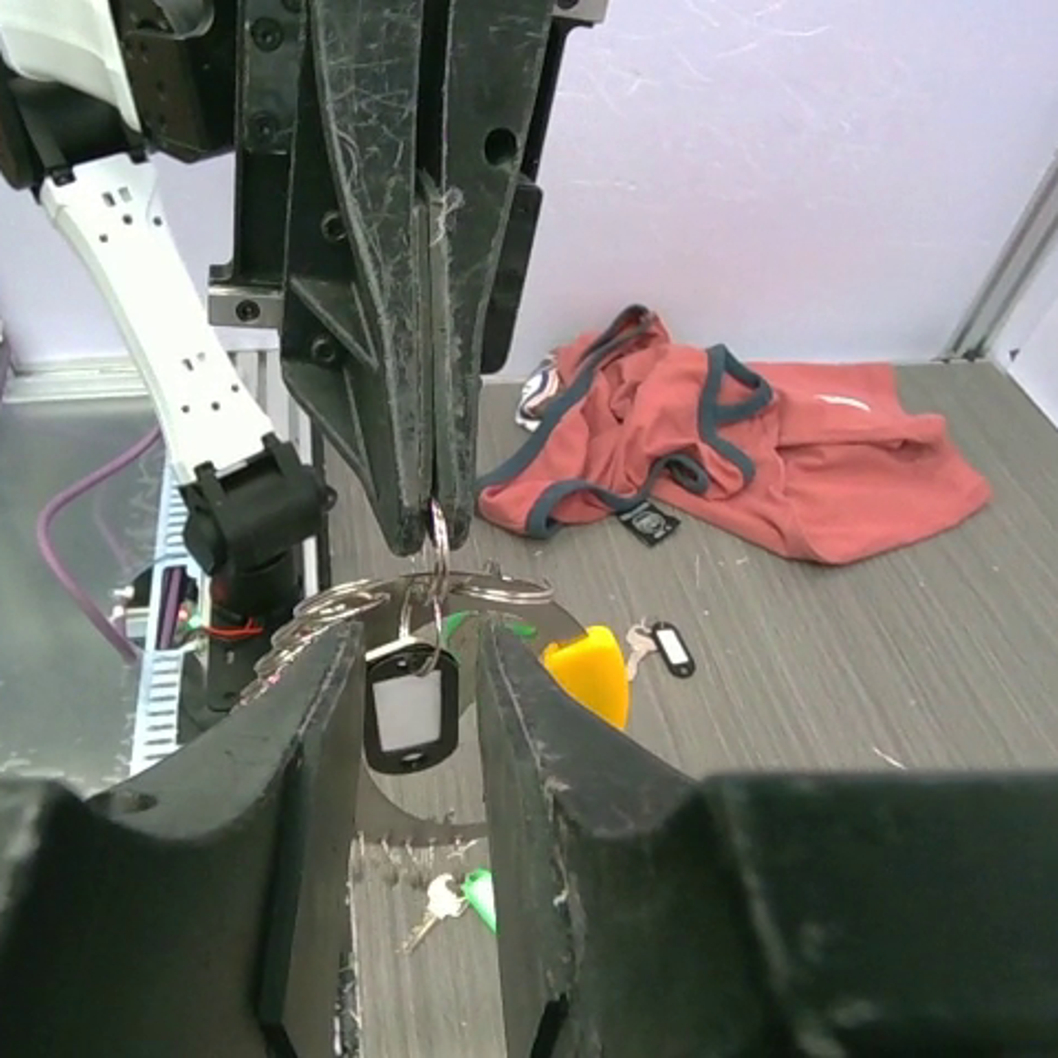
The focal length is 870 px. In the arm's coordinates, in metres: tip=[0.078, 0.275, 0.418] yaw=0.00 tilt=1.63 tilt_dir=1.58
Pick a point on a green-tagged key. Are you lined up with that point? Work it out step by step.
Green-tagged key: at (470, 887)
Where the gripper would land if lowered vertically: (412, 724)
Error right in the image ≈ 0.046 m
Error up in the image ≈ 0.116 m, ignoring height (the point only appears below the landing spot because of the viewpoint)
Image right, in the arm's axes = (cos(yaw), sin(yaw)) = (cos(0.00), sin(0.00)) = (1.000, 0.000)
Image up, in the arm's axes = (-sin(yaw), cos(yaw)) = (0.000, 1.000)
Move = error right × image right + error up × image up = 0.046 × (1.000, 0.000) + 0.116 × (0.000, 1.000) = (0.046, 0.116) m
New position = tip + move = (0.078, 0.275) + (0.046, 0.116) = (0.124, 0.391) m
Length of the move = √(0.046² + 0.116²) = 0.125 m
Lined up (within 0.02 m)? 0.125 ≥ 0.02, so no
